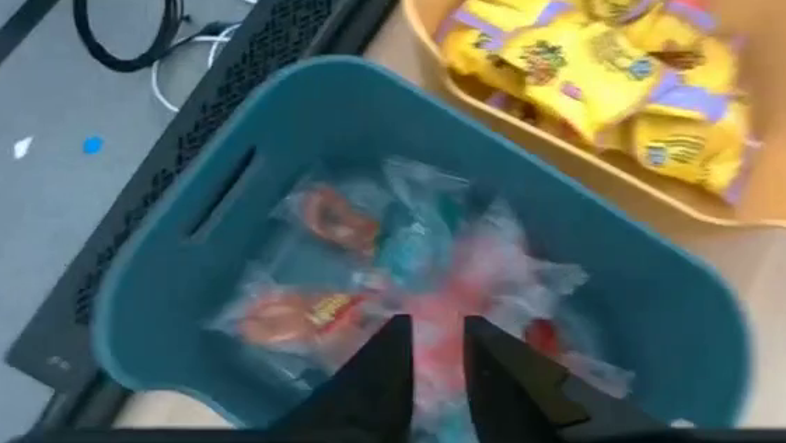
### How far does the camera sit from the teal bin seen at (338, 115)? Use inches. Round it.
It's roughly 8 in from the lens.

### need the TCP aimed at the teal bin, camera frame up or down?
Up in the wrist-cam view.

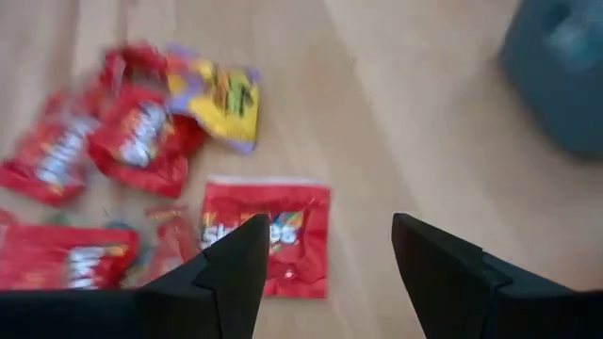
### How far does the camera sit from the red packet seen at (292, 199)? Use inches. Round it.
It's roughly 8 in from the lens.

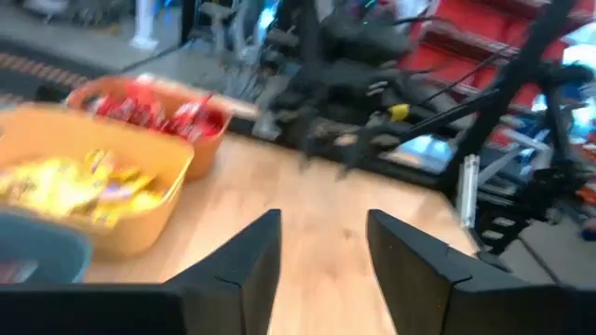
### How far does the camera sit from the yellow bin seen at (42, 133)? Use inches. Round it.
It's roughly 14 in from the lens.

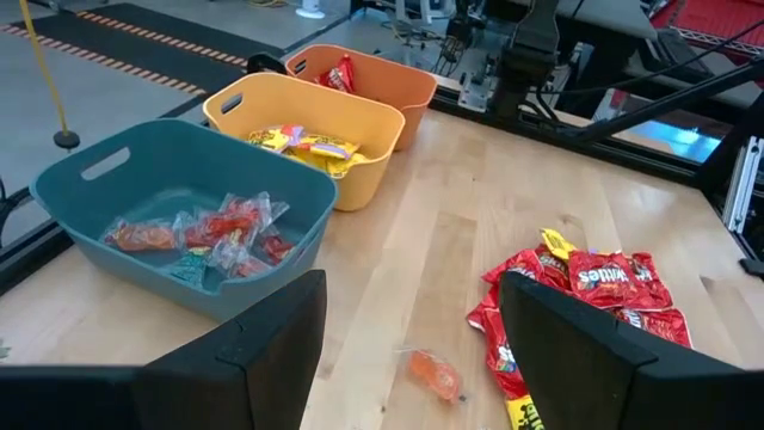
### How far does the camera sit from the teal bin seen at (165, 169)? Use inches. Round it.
It's roughly 15 in from the lens.

